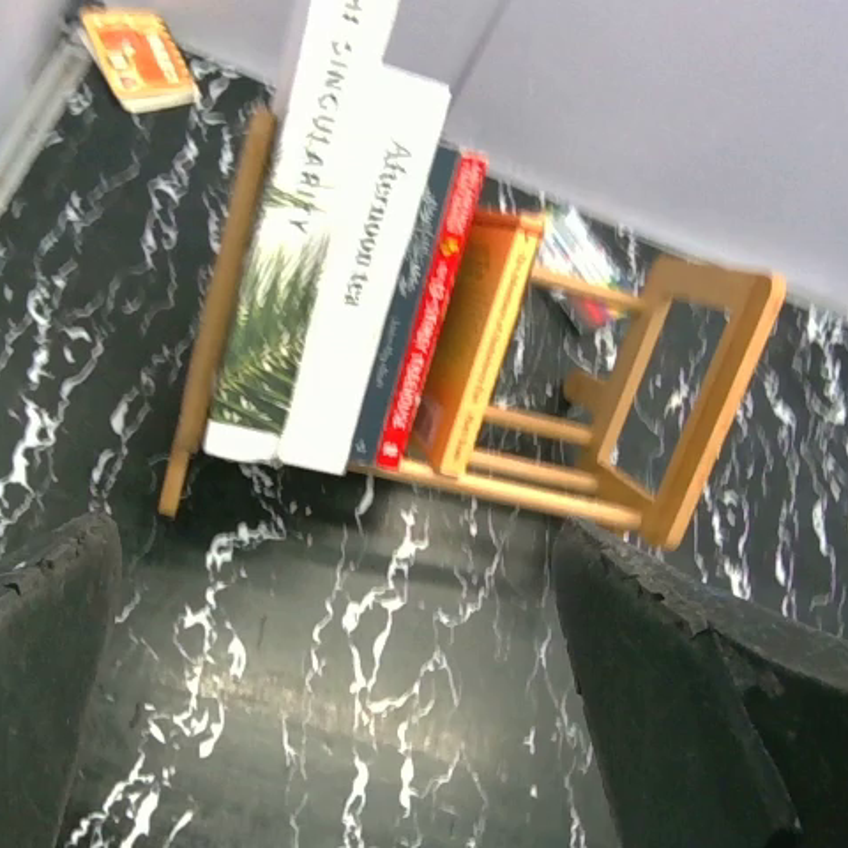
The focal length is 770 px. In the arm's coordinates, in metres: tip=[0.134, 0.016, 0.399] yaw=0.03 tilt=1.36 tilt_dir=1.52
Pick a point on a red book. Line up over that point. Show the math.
Red book: pixel (474, 163)
Where the gripper would land: (147, 725)
Gap right in the picture ~ 0.130 m
Gap up in the picture ~ 0.284 m
Picture right, in the arm's axes = (cos(yaw), sin(yaw)) = (cos(0.03), sin(0.03)) = (1.000, 0.030)
Picture up, in the arm's axes = (-sin(yaw), cos(yaw)) = (-0.030, 1.000)
Move = gap right * picture right + gap up * picture up = 0.130 * (1.000, 0.030) + 0.284 * (-0.030, 1.000) = (0.121, 0.288) m
Goal = tip + move = (0.134, 0.016) + (0.121, 0.288) = (0.255, 0.304) m
Distance to move = sqrt(0.121**2 + 0.288**2) = 0.312 m
Lined up to begin with (within 0.02 m)? 0.312 >= 0.02, so no
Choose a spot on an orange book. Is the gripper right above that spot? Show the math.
Orange book: pixel (504, 234)
Where the gripper would land: (147, 725)
Gap right in the picture ~ 0.174 m
Gap up in the picture ~ 0.282 m
Picture right, in the arm's axes = (cos(yaw), sin(yaw)) = (cos(0.03), sin(0.03)) = (1.000, 0.030)
Picture up, in the arm's axes = (-sin(yaw), cos(yaw)) = (-0.030, 1.000)
Move = gap right * picture right + gap up * picture up = 0.174 * (1.000, 0.030) + 0.282 * (-0.030, 1.000) = (0.166, 0.287) m
Goal = tip + move = (0.134, 0.016) + (0.166, 0.287) = (0.300, 0.303) m
Distance to move = sqrt(0.166**2 + 0.287**2) = 0.332 m
Lined up (within 0.02 m)? 0.332 >= 0.02, so no
